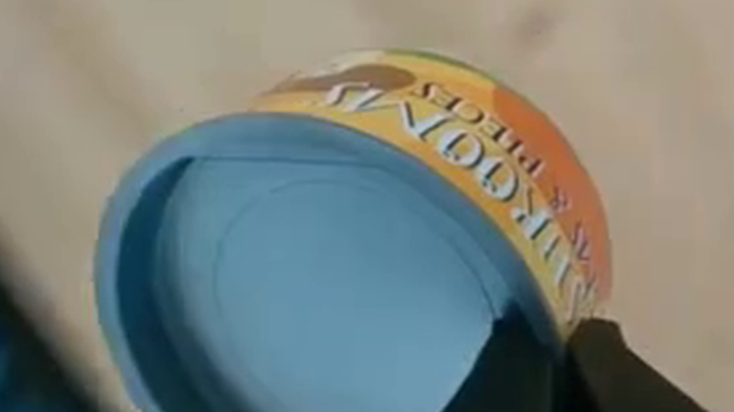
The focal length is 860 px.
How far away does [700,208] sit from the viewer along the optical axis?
0.330 metres

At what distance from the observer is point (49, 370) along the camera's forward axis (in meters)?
0.402

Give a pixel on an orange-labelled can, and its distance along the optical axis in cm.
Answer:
[344, 317], 11.9 cm

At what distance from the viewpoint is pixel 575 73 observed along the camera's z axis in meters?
0.334

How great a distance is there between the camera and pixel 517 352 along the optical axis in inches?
3.45

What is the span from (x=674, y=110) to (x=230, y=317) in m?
0.251

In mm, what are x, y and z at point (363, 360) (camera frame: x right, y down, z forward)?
(0, 21, 121)

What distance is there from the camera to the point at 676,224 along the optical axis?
1.092ft

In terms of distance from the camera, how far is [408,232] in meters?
0.109

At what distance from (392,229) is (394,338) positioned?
0.016m

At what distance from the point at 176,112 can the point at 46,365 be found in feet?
0.421

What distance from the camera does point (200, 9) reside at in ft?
1.203

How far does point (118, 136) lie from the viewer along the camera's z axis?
0.383m

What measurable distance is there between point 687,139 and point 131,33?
233 mm

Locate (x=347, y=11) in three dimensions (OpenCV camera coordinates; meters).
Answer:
(-0.007, -0.078, 0.353)
